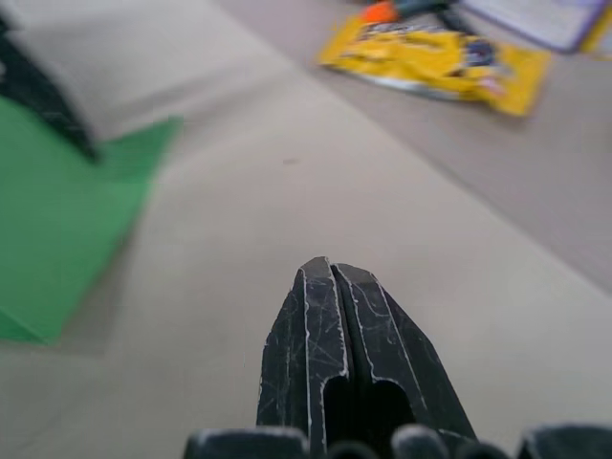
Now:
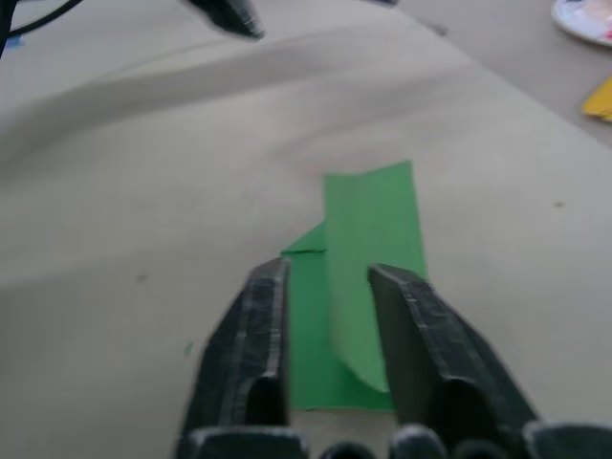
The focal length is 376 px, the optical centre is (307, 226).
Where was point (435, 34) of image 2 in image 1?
out of view
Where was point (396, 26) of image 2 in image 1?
out of view
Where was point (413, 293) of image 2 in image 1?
on the gripper
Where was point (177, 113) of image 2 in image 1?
out of view
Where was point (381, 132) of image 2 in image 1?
[147, 94]
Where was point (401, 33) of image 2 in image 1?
out of view
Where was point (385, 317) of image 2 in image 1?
on the gripper
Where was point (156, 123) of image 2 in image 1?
out of view
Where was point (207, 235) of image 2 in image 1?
out of view
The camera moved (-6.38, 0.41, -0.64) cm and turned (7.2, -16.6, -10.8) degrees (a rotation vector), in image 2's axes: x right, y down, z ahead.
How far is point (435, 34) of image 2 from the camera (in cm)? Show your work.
In image 1: out of view, so can't triangulate
Depth by eye ~ 34.9 cm
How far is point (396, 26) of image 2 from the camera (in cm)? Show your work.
In image 1: out of view, so can't triangulate
Depth by eye ~ 36.7 cm
